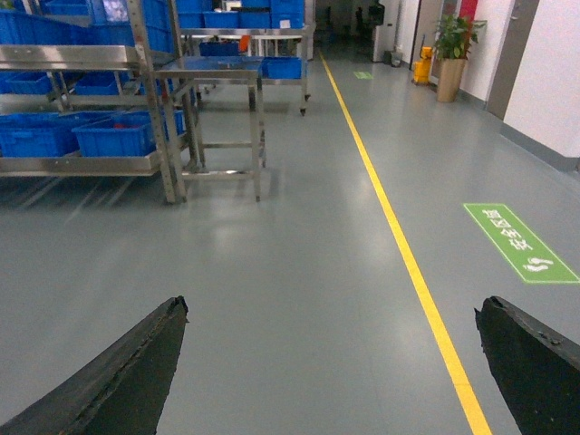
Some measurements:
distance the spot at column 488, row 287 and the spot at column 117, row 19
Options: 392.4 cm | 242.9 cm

242.9 cm

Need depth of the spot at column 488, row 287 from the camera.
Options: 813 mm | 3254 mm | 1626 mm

1626 mm

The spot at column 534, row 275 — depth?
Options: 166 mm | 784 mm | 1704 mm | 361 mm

1704 mm

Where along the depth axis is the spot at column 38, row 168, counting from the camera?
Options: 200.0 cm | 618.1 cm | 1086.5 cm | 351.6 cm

200.0 cm

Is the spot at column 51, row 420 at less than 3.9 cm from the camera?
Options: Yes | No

No

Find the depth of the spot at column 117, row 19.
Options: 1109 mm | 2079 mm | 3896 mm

2079 mm

